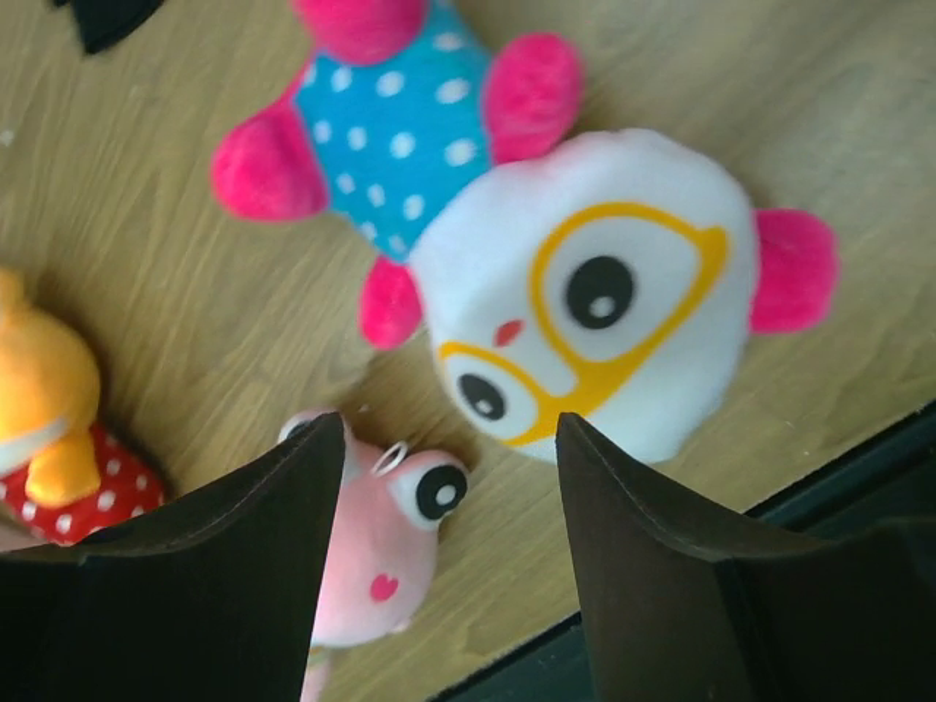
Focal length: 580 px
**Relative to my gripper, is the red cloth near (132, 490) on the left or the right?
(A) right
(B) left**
B

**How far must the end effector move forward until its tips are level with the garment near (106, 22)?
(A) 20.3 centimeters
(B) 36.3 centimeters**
A

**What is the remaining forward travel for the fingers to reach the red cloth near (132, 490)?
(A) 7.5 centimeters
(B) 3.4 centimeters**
A

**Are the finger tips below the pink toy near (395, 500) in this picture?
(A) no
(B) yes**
A

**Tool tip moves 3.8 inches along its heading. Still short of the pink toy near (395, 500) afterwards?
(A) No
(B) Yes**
A

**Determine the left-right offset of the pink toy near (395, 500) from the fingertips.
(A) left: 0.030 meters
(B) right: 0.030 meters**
A

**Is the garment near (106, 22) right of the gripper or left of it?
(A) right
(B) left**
B

